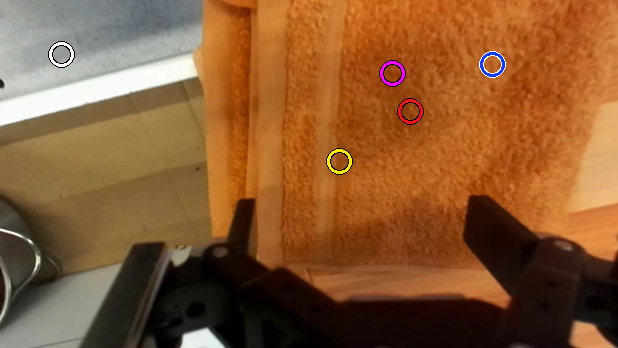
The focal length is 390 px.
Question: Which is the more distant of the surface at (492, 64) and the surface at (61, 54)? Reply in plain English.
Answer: Farther: the surface at (61, 54)

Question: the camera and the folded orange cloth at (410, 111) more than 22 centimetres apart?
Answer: no

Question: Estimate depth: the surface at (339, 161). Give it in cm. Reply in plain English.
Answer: About 18.8 centimetres from the camera.

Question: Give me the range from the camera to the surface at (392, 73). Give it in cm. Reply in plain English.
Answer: It's roughly 17.0 centimetres from the lens.

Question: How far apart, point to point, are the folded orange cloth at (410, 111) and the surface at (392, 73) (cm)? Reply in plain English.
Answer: Looks like 2.0 centimetres.

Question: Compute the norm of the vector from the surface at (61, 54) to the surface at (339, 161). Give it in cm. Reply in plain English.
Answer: I get 75.5 centimetres.

